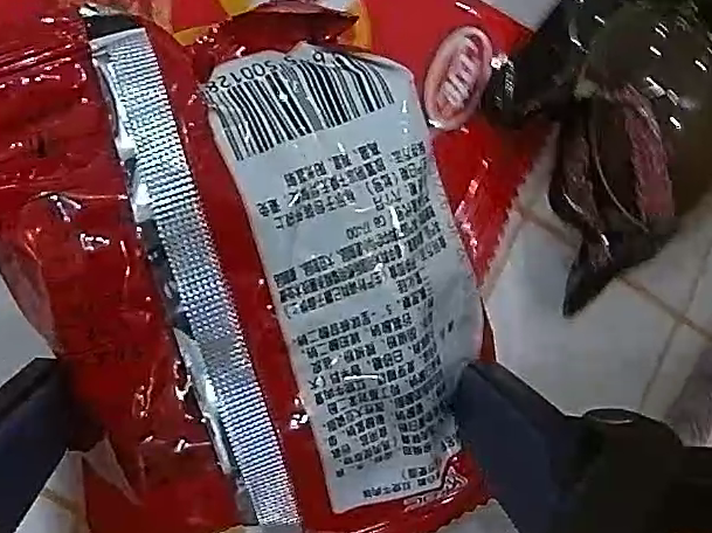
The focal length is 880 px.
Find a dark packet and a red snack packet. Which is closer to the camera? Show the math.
Dark packet: pixel (674, 62), depth ~ 15.7 cm
Red snack packet: pixel (225, 220), depth ~ 11.9 cm
Depths: 11.9 < 15.7
Answer: red snack packet
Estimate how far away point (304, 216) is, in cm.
12.0
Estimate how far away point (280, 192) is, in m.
0.120
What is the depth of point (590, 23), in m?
0.160
